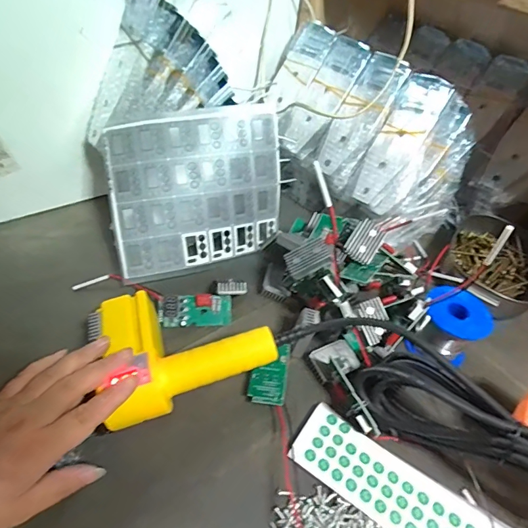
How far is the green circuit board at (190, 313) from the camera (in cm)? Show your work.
Opposite edges: (157, 311), (231, 309)
Real size ≈ 8.1 cm
Apparent size = √((231 - 157)² + (311 - 309)²) = 74 px
Focal length ≈ 400 px
Distance from the camera = focal length × real size / apparent size = 400 × 8.1 / 74 = 43.8 cm
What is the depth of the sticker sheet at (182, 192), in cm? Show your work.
Opposite edges: (183, 113), (183, 273)
Real size ≈ 18.5 cm
Apparent size = 273 - 113 = 160 px
Distance from the camera = focal length × real size / apparent size = 400 × 18.5 / 160 = 46.2 cm
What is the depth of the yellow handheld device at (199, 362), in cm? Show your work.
Opposite edges: (106, 353), (277, 353)
Real size ≈ 15.7 cm
Apparent size = 277 - 106 = 171 px
Distance from the camera = focal length × real size / apparent size = 400 × 15.7 / 171 = 36.7 cm
